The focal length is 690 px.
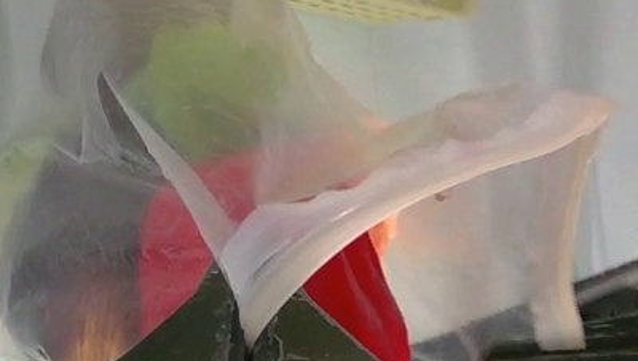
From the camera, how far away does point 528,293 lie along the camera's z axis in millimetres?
209

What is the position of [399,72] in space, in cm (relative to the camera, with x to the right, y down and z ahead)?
(6.0, -8.2, 52.7)

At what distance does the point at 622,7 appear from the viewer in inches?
27.50

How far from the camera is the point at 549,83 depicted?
63.4 cm

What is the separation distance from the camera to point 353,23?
0.499 metres

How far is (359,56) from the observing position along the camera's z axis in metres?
0.504

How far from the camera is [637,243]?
0.722 m

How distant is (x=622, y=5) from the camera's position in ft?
2.291

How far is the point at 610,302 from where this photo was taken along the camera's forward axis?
679mm

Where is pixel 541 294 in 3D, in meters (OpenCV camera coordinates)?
(0.065, 0.033, 0.209)

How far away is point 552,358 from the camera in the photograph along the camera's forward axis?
0.204 m
